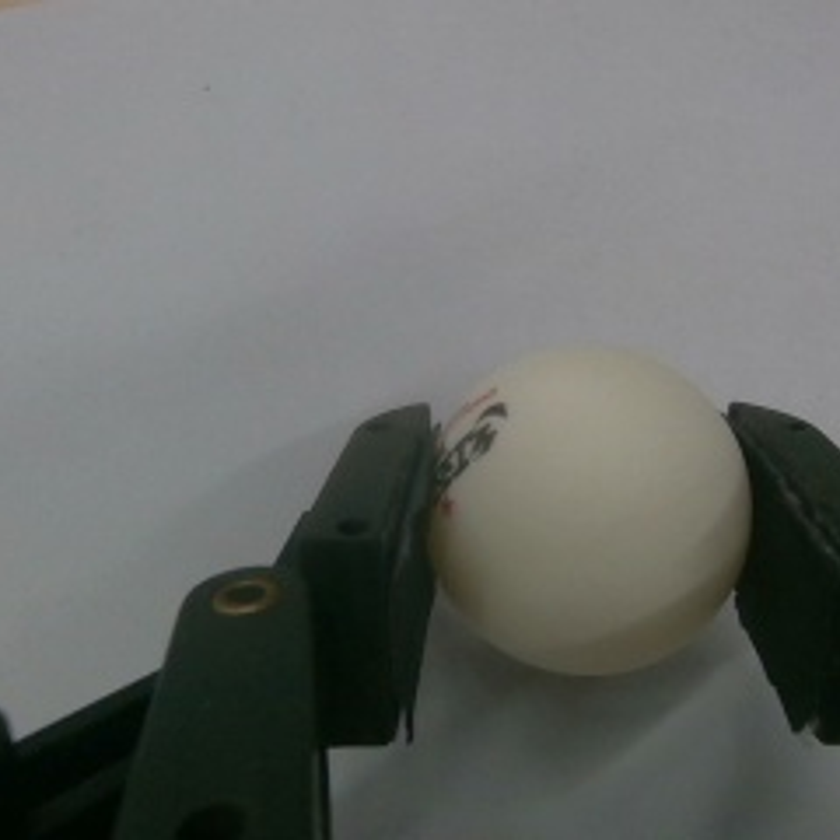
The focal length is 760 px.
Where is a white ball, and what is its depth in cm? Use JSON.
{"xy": [593, 488], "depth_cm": 6.9}
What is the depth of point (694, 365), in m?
0.140
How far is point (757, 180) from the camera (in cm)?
17.0
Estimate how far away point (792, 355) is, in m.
0.143
